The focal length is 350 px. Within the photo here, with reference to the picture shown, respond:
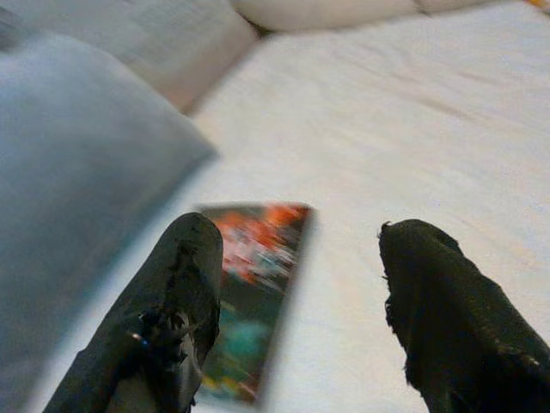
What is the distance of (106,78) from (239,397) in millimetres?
364

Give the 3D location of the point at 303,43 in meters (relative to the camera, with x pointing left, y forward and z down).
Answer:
(-0.070, 0.862, -0.399)

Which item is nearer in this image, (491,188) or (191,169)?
(491,188)

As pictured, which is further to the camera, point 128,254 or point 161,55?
point 161,55

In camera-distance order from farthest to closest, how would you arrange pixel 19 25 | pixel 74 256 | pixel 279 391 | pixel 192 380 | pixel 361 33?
pixel 361 33
pixel 19 25
pixel 74 256
pixel 279 391
pixel 192 380

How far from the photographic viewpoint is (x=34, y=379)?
0.29 metres

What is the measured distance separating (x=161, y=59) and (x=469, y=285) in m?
0.68

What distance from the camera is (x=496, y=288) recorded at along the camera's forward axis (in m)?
0.07

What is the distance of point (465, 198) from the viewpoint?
362mm

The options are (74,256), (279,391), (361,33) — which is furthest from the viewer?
(361,33)

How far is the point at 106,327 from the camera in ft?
0.20

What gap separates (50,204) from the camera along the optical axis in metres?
0.30

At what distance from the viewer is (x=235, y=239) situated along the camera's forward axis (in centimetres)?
36.0

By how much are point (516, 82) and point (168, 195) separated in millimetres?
539

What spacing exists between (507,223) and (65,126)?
430mm

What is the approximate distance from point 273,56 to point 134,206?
598 millimetres

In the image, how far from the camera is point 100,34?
530 millimetres

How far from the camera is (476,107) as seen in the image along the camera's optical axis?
49.5 cm

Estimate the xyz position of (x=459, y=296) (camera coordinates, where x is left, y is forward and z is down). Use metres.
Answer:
(-0.035, 0.066, 0.017)

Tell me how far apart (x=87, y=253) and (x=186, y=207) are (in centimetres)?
13.3

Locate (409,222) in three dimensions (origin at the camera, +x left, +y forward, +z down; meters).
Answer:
(-0.036, 0.094, 0.005)

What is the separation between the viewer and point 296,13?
3.047 feet

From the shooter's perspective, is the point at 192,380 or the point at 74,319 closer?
the point at 192,380
